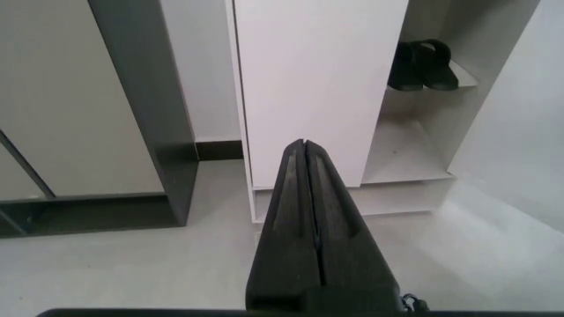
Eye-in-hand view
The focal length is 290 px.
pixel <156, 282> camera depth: 641 mm
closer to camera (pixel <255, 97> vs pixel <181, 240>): pixel <255, 97>
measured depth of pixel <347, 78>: 484 mm
